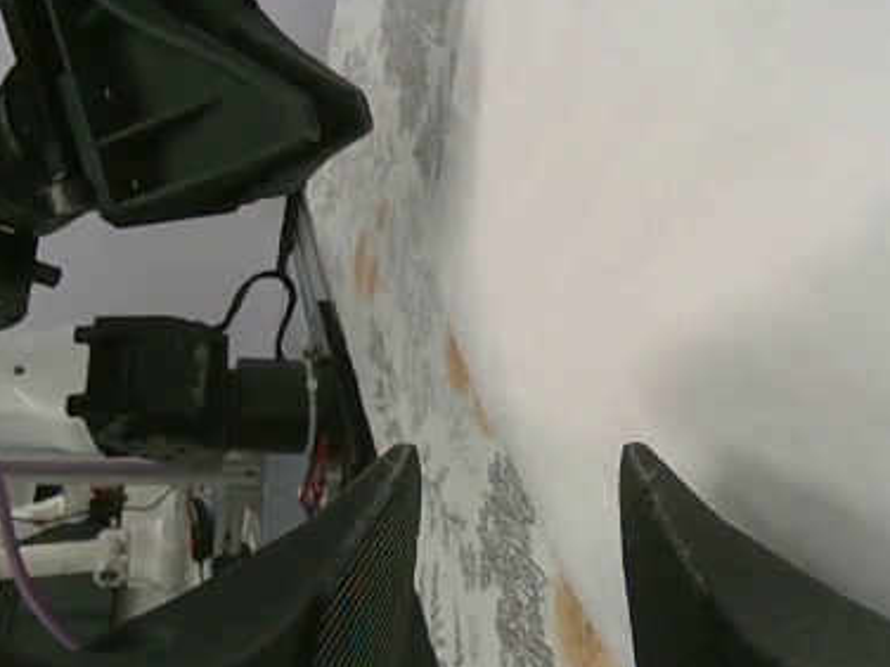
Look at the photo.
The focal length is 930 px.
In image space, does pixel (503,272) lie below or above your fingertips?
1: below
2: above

2

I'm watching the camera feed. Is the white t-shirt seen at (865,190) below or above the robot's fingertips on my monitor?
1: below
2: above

2

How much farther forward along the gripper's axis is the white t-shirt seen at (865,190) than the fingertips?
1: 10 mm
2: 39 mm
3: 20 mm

3

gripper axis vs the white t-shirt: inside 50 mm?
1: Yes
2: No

2

